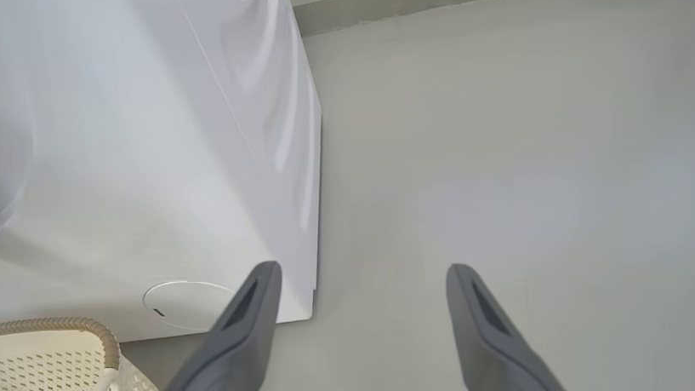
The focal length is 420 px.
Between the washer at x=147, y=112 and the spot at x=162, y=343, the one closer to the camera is the washer at x=147, y=112.
